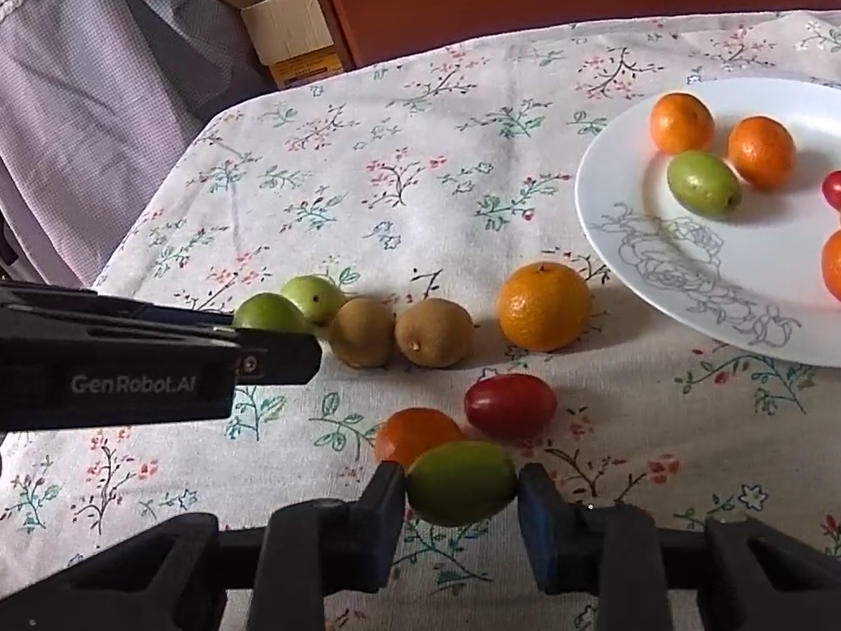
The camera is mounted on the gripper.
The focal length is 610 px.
Operator: how big is the smooth red tomato seen at 504,406 lengthwise
No need to be exact. Reply in plain English.
Robot: 3 cm end to end.
Operator: How far is the white plate from where the picture was taken? No need to be exact. Reply in plain English.
Robot: 22 cm, roughly.
Operator: What's the actual width across the large orange seen at 544,300? No need to be exact. Reply in plain English.
Robot: Around 3 cm across.
